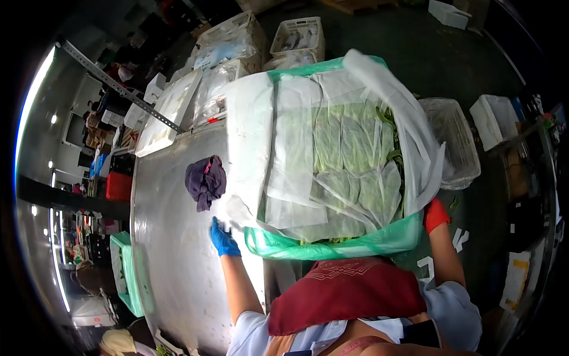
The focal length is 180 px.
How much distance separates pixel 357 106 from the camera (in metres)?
0.456

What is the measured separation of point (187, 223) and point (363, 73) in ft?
2.876

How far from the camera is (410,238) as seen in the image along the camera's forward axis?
14.28 inches

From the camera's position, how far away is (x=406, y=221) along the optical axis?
371 millimetres

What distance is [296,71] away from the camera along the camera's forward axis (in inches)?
20.53

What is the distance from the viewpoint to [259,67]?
1.180 meters

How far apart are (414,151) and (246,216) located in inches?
19.05

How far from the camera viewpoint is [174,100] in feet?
2.770

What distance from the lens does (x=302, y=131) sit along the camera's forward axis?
0.488 m

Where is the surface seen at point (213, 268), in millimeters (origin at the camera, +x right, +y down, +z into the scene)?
(-314, 358, 603)

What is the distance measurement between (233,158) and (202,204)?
9.80 inches

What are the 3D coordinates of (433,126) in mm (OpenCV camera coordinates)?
(1163, -427, 1136)

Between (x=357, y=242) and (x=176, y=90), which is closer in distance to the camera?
(x=357, y=242)

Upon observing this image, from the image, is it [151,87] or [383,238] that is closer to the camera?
[383,238]

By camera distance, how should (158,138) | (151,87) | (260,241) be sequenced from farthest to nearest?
(151,87) → (158,138) → (260,241)

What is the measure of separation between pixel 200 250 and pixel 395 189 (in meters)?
0.732

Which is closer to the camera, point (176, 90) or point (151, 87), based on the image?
point (176, 90)

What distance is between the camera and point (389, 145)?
0.416m

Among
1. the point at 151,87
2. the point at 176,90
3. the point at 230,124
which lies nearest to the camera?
the point at 230,124

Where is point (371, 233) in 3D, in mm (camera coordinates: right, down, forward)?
(196, 139, 409)

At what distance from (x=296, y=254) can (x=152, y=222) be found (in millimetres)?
883

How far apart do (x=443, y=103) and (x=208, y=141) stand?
5.176 feet

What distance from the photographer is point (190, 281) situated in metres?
0.642
